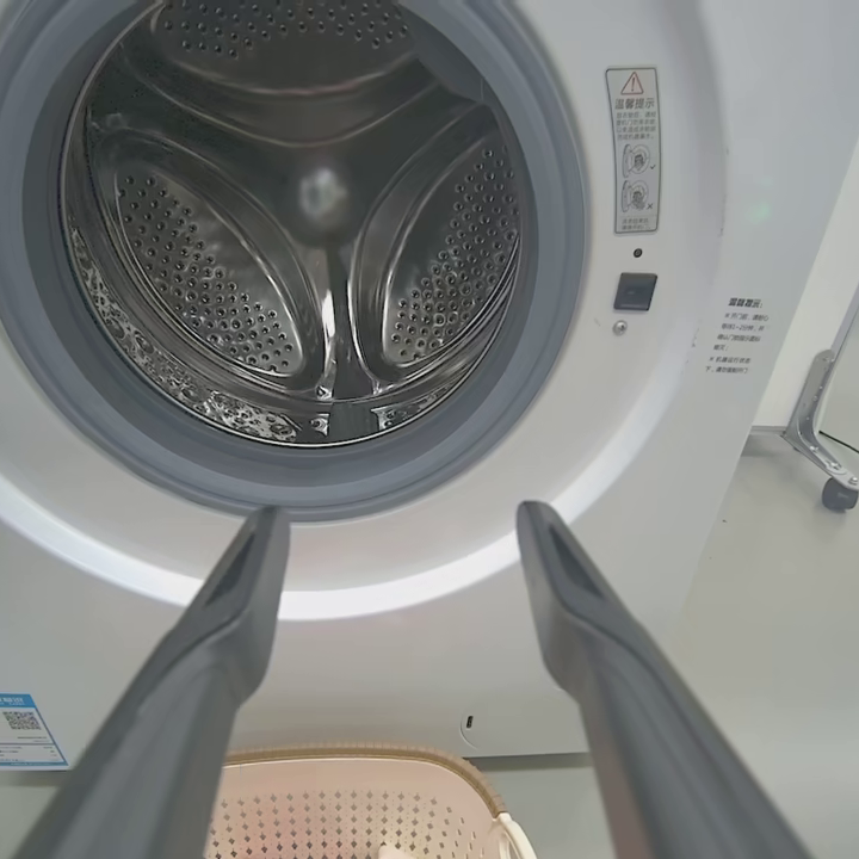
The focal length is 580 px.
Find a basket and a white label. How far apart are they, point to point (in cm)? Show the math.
Basket: pixel (321, 801), depth ≈ 43.2 cm
White label: pixel (628, 81), depth ≈ 26.0 cm
Gap across the image ≈ 45.9 cm
Depth gap = 43.2 − 26.0 = 17.2 cm
Total distance = √(gap across the image² + depth gap²) = √(45.9² + 17.2²) = 49.0 cm
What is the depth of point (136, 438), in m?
0.36
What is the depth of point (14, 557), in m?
0.39
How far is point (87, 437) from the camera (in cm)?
35.7
